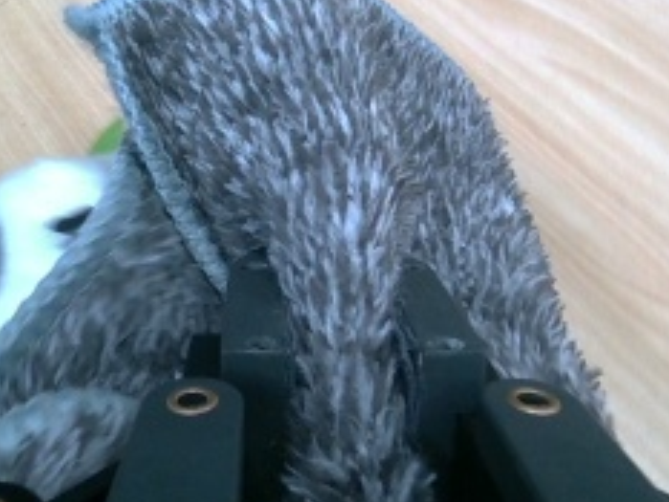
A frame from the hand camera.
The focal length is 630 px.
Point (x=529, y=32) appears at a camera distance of 27.0 cm.
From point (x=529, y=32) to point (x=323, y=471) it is 24.1 cm.
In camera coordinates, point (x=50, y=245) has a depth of 11.2 cm.
